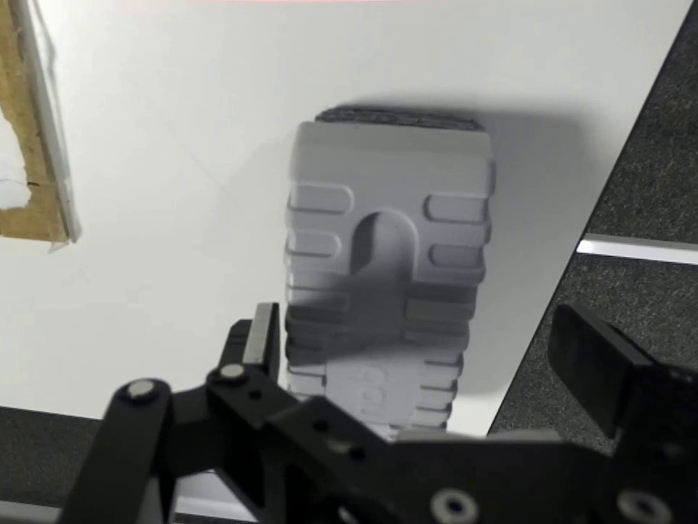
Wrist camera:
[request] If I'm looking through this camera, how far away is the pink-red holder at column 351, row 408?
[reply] No pink-red holder visible.
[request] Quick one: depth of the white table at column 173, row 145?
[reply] 6.7 in.
